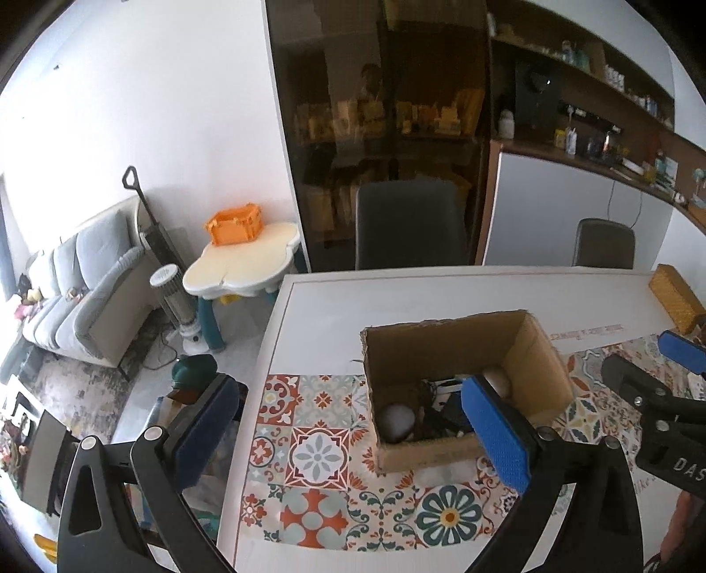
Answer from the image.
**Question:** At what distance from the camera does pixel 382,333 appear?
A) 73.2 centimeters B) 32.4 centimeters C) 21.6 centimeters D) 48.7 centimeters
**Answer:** B

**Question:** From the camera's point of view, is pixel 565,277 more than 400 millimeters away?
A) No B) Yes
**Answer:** B

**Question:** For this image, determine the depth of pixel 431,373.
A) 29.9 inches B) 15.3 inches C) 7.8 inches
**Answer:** B

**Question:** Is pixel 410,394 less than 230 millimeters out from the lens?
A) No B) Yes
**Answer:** A

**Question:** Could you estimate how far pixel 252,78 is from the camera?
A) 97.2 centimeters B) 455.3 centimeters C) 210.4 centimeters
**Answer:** A

